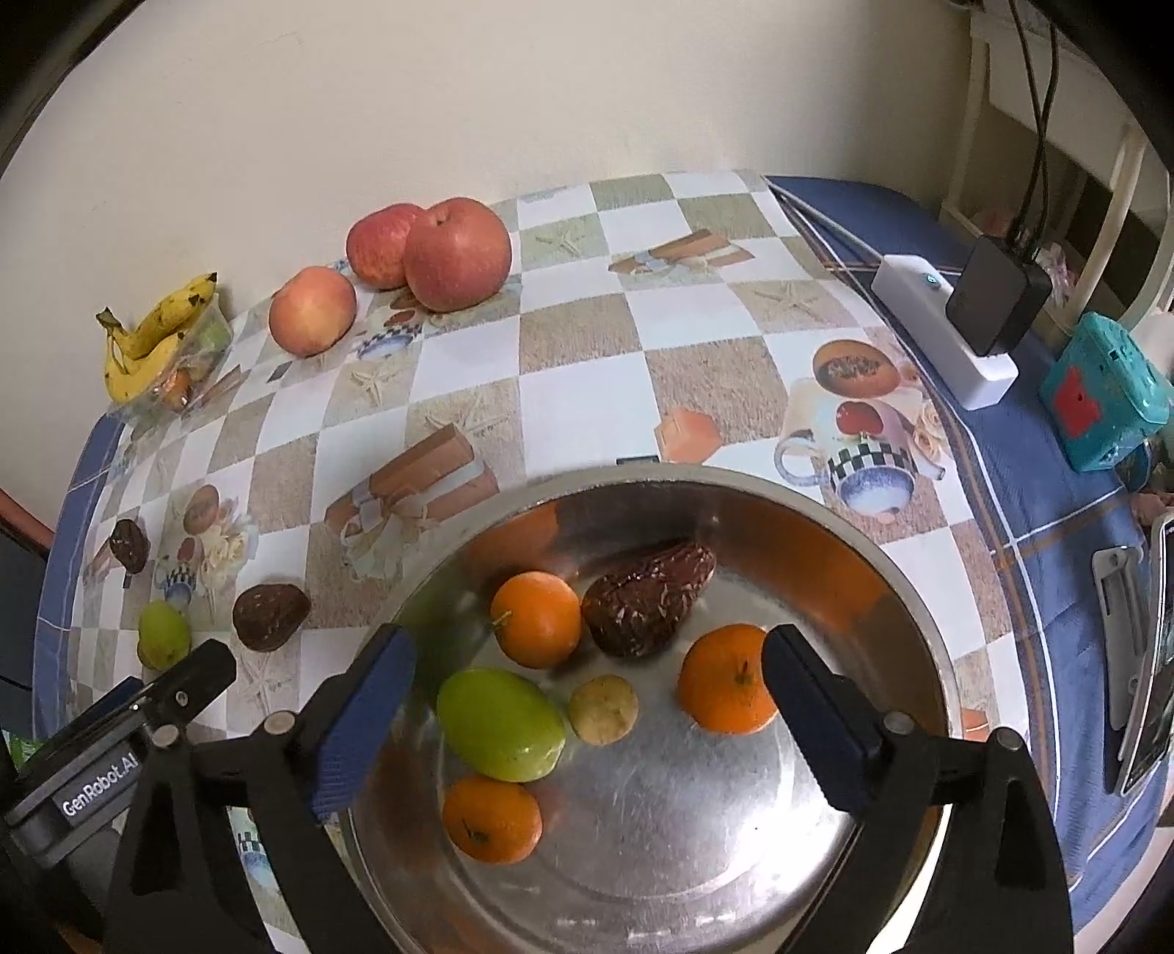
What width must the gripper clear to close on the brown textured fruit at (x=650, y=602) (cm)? ~3.1 cm
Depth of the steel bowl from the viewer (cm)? ~16.4 cm
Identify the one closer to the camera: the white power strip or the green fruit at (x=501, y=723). The green fruit
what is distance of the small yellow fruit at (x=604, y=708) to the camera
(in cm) ~14.5 cm
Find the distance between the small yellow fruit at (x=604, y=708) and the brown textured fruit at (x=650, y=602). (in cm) ~4.1 cm
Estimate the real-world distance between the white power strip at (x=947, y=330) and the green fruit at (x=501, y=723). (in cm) ~30.8 cm
